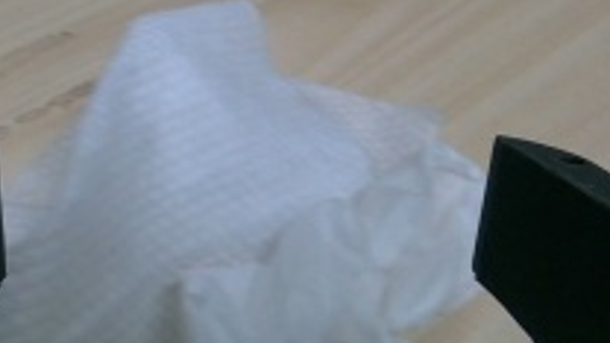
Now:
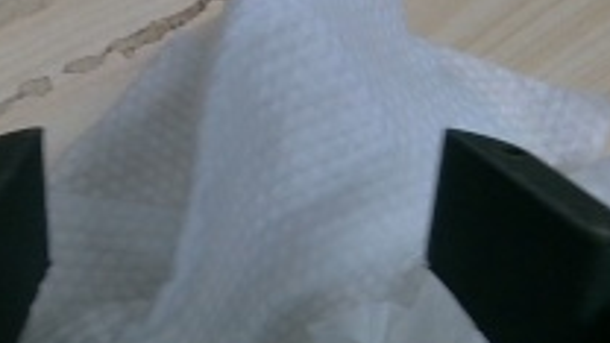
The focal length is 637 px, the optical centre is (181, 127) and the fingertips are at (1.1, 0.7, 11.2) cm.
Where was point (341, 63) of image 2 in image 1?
[199, 85]
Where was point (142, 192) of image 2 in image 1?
[66, 196]
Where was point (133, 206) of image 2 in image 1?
[57, 210]
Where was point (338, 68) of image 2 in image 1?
[197, 89]
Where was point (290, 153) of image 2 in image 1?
[163, 151]
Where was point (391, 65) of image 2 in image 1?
[251, 90]
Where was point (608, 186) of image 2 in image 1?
[419, 166]
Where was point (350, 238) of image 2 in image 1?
[219, 214]
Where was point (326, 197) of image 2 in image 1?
[195, 183]
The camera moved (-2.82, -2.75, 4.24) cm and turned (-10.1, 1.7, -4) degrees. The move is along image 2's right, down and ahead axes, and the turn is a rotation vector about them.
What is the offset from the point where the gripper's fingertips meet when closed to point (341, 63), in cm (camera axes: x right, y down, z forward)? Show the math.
In image 1: (199, 85)
Lens distortion: small
With the camera's turn undone = (199, 85) rotated by (10.1, -1.7, 4) degrees = (187, -29)
Parallax in x = 187 - 341 = -154 px
Pixels from centre = 187 - 181 = 6 px
Depth = (focal length * move right - pixels from centre * move ahead) / parallax = (637 * (-2.82) - 6 * 4.24) / (-154) = (-1796.34 - 25.44) / (-154) = -1821.78 / (-154) = 11.8 cm
Right of the camera = (x - centre x) * depth / focal length = (341 - 181) * 11.8 / 637 = 3.0 cm
Down from the camera = (y - centre y) * depth / focal length = (63 - 127) * 11.8 / 637 = -1.2 cm
From the fingertips = (right, down, depth) - fingertips = (3.0, -1.2, 11.8) - (1.1, 0.7, 11.2) = (1.9, -1.9, 0.6) cm
Between the fingers? maybe
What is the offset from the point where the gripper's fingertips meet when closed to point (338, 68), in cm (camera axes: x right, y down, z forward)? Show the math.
In image 1: (197, 89)
Lens distortion: small
With the camera's turn undone = (197, 89) rotated by (10.1, -1.7, 4) degrees = (185, -25)
Parallax in x = 185 - 338 = -153 px
Pixels from centre = 185 - 181 = 4 px
Depth = (focal length * move right - pixels from centre * move ahead) / parallax = (637 * (-2.82) - 4 * 4.24) / (-153) = (-1796.34 - 16.96) / (-153) = -1813.3 / (-153) = 11.9 cm
Right of the camera = (x - centre x) * depth / focal length = (338 - 181) * 11.9 / 637 = 2.9 cm
Down from the camera = (y - centre y) * depth / focal length = (68 - 127) * 11.9 / 637 = -1.1 cm
From the fingertips = (right, down, depth) - fingertips = (2.9, -1.1, 11.9) - (1.1, 0.7, 11.2) = (1.8, -1.8, 0.7) cm
Between the fingers? maybe
